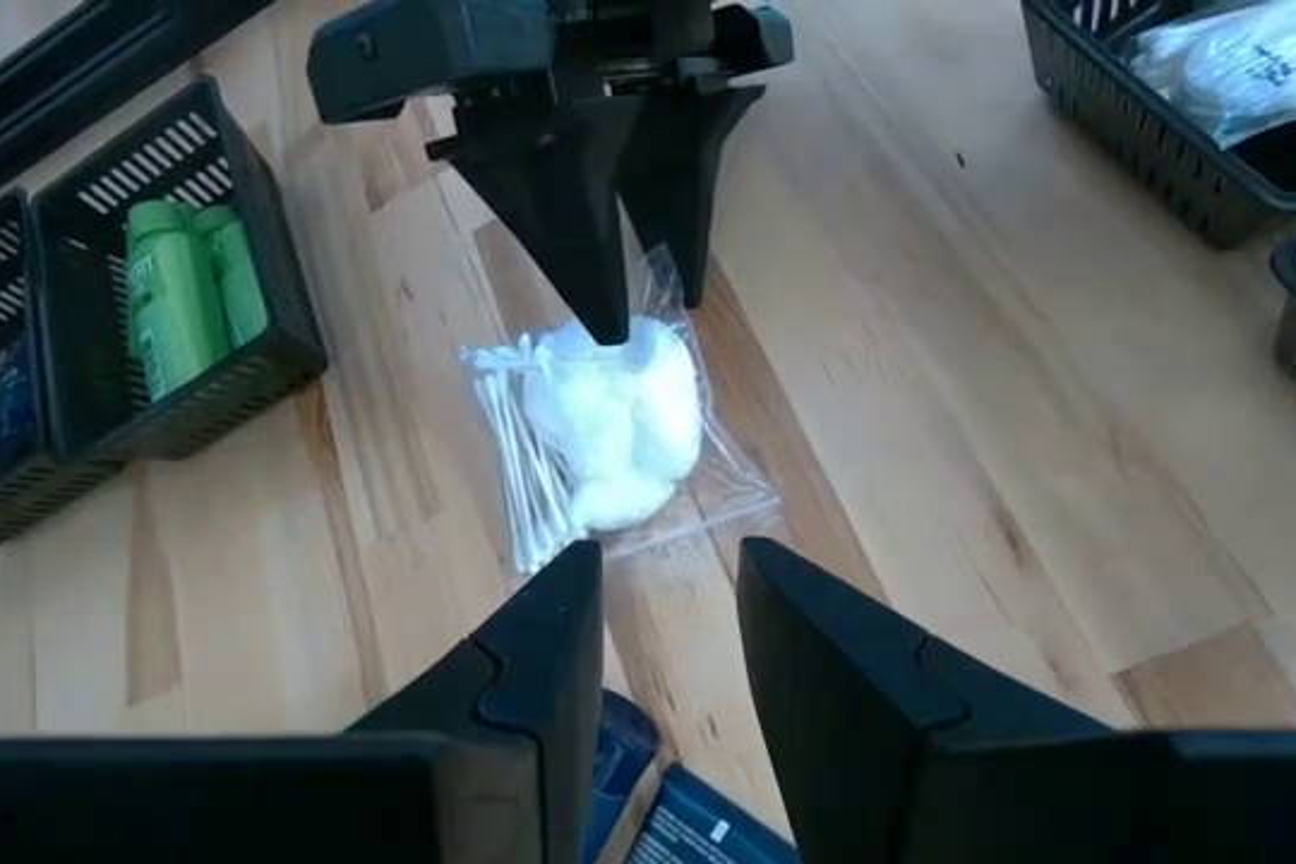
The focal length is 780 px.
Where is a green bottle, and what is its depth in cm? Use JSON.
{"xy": [178, 346], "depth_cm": 31.9}
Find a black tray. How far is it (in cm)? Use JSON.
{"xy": [186, 157], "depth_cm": 37.3}
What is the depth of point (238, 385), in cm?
31.5
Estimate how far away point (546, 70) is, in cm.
18.3
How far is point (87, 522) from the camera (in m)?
0.367
